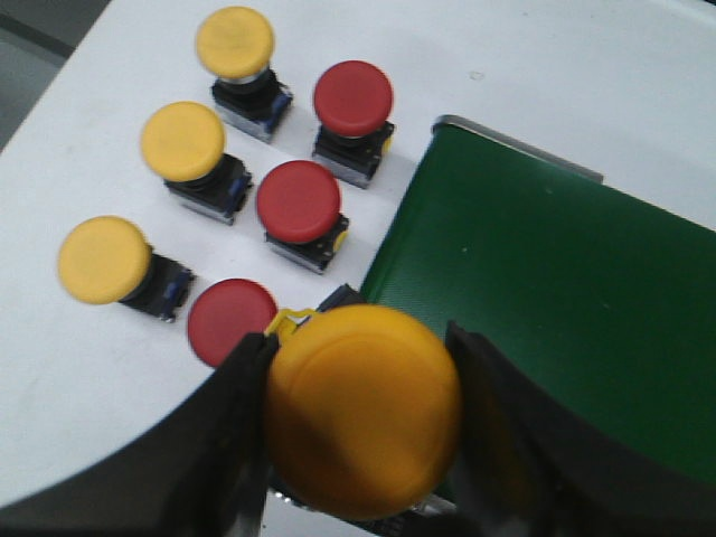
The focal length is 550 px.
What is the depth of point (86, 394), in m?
0.29
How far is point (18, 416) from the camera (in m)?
0.29
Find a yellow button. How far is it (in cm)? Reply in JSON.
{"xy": [364, 408], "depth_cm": 10.3}
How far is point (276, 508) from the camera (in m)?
0.28
